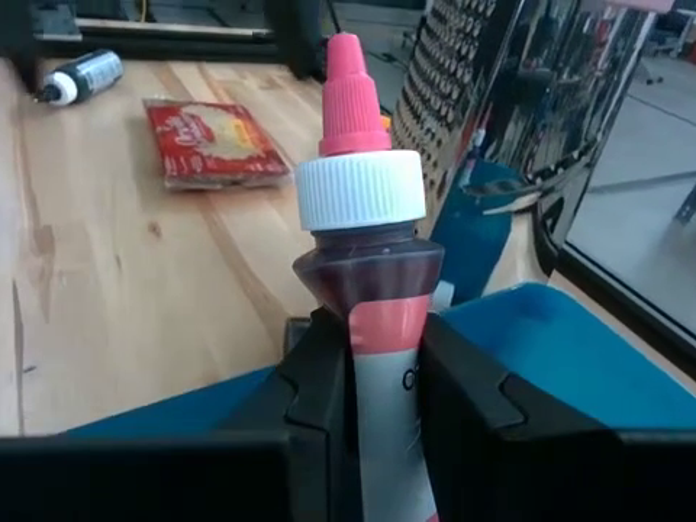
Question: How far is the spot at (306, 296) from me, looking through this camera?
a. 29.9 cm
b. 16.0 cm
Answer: a. 29.9 cm

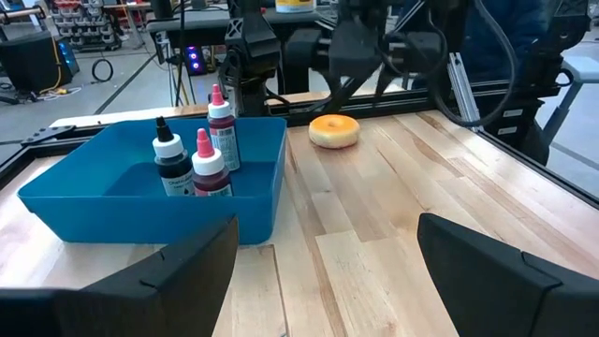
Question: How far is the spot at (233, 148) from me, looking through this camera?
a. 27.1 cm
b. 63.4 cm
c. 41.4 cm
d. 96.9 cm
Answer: c. 41.4 cm

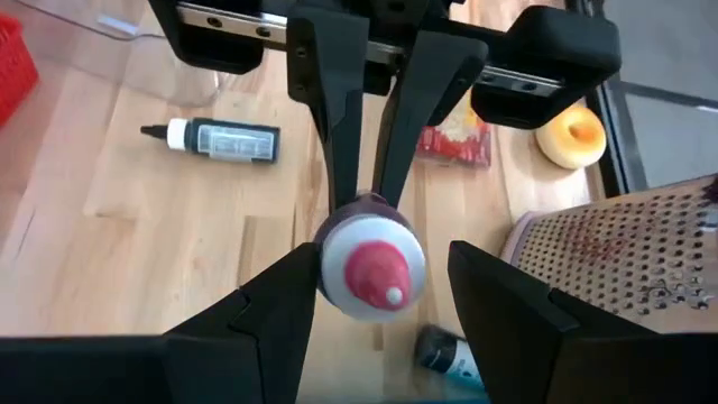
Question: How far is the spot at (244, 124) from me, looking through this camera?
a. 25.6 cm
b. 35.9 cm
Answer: b. 35.9 cm

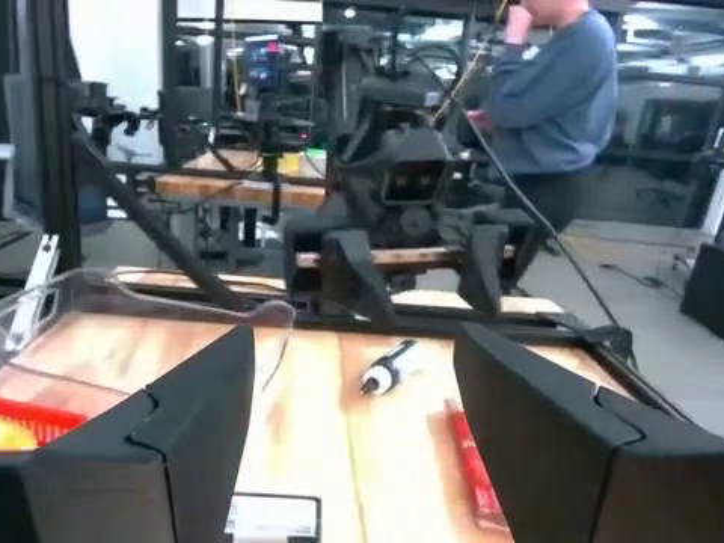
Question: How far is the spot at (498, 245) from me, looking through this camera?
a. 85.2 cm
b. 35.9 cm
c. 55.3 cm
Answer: b. 35.9 cm

